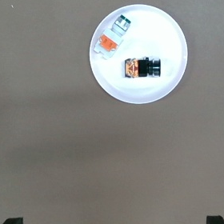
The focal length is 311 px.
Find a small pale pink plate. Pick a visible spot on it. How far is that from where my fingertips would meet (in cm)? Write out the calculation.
Where the fingertips would meet: pixel (115, 222), depth ≈ 16.4 cm
Small pale pink plate: pixel (149, 88), depth ≈ 60.4 cm
Ahead = object depth − fingertip depth = 60.4 − 16.4 = 44.0 cm
Right of the fingertips ≈ 3.9 cm
Down from the fingertips ≈ -10.2 cm
Distance = √(ahead² + right² + down²) = √(44.0² + 3.9² + (-10.2)²) = 45.3 cm
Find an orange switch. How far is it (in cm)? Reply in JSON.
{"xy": [141, 65], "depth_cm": 57.8}
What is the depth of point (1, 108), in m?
0.627
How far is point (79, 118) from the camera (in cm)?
62.6
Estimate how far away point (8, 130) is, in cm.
63.6
